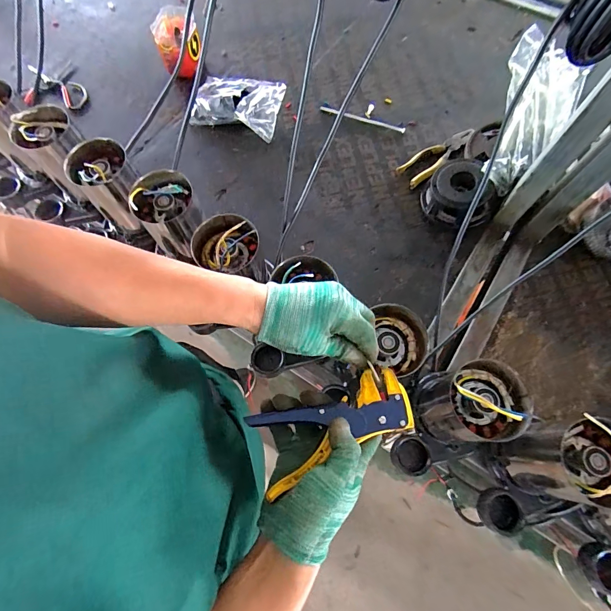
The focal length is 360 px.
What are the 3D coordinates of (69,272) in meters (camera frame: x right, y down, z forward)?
(-0.212, -0.030, 0.325)

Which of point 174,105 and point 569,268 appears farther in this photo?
point 174,105

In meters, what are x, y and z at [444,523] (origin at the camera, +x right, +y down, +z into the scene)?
(0.452, 0.705, 1.175)

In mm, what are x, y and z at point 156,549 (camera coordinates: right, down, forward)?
(-93, 152, 226)

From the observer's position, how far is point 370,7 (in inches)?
34.52

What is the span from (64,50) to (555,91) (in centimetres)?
104.6

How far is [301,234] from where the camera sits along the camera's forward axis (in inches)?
27.31

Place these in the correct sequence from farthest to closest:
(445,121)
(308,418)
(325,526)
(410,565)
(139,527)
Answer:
(410,565), (445,121), (308,418), (325,526), (139,527)

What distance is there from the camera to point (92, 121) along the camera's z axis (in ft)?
2.540

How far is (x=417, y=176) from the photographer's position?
72.0 centimetres

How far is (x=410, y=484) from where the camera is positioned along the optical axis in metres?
1.208

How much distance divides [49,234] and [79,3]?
3.115ft

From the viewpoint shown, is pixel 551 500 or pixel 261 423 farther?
pixel 551 500

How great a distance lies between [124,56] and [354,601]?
5.366 feet

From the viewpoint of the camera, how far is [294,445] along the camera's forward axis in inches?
15.30

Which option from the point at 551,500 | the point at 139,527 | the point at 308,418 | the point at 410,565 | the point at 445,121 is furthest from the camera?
the point at 410,565

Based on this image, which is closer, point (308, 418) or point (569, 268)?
point (308, 418)

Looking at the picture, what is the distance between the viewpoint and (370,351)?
38.4 centimetres

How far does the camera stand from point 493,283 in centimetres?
65.2

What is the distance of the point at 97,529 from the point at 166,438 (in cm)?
8.9

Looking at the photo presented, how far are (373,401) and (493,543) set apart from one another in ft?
3.728

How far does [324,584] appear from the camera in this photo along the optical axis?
113.9cm

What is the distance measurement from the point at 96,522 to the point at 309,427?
0.234 meters
